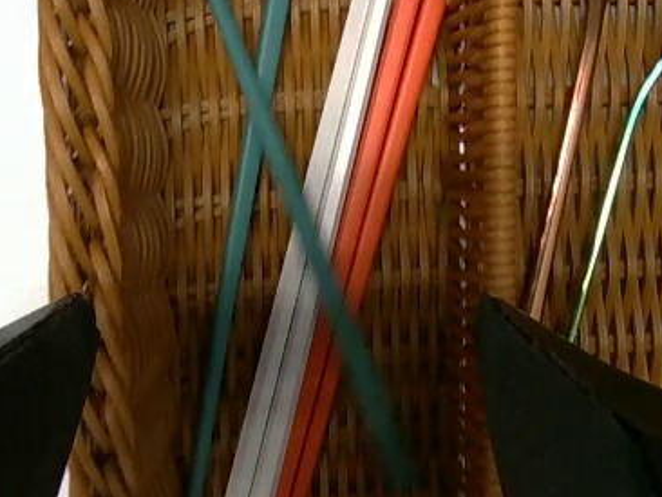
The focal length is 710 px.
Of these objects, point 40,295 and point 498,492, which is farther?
point 40,295

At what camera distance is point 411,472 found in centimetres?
22.5

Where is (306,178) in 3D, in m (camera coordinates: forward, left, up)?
(0.213, 0.007, 0.021)

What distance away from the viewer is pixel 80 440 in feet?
0.555

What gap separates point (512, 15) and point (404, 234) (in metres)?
0.077

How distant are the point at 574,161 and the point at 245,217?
10.3 centimetres

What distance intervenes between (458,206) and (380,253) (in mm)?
32

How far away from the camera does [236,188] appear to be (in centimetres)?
21.3

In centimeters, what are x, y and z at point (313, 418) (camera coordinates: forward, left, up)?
(22.1, 0.5, -5.3)

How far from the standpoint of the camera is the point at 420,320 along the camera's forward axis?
8.76 inches

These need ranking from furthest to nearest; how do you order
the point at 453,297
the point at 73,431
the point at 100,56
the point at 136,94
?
the point at 453,297 > the point at 136,94 > the point at 100,56 > the point at 73,431

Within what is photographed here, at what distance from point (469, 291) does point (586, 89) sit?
0.076 meters

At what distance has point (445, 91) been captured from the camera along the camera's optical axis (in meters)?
0.212

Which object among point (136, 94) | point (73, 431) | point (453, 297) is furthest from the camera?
point (453, 297)

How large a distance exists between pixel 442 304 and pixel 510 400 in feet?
0.317

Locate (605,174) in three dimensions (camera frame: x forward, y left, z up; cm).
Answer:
(22.1, -8.5, 2.3)

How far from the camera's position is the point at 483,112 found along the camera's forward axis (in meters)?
0.171

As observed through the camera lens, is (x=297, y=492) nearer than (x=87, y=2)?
No

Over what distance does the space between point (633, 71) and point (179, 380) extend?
170mm

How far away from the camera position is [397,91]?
210mm

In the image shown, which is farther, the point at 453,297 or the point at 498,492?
the point at 453,297

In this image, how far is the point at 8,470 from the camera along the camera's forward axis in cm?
10.6

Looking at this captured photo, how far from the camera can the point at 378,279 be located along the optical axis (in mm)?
222
